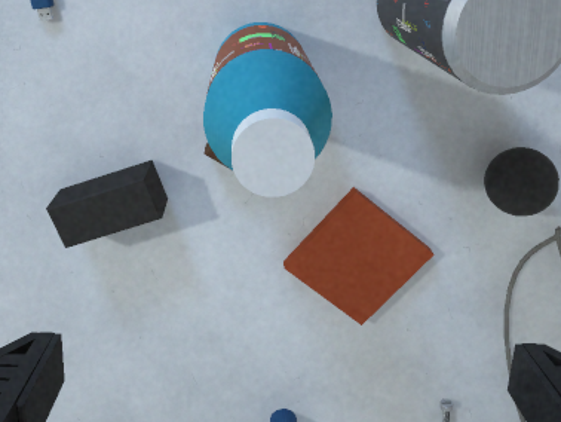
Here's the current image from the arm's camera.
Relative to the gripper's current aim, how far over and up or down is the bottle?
The sideways and vertical offset from the gripper's axis to the bottle is 0.1 in left and 1.3 in up.
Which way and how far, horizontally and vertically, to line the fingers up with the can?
For the TCP to aim directly at the can, the required in-plane correction is 3.2 in right and 2.5 in up.
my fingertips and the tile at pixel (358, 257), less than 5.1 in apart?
Nope.
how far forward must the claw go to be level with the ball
The approach depth from the fingertips to the ball is about 8.9 in.
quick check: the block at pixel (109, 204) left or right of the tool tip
The block at pixel (109, 204) is positioned to the gripper's left.
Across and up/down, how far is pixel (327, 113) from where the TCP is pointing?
For the TCP to aim directly at pixel (327, 113), the required in-plane correction is 1.0 in right and 0.9 in up.
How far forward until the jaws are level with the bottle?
Along where the gripper points, the separation between its tips and the bottle is 4.8 in.
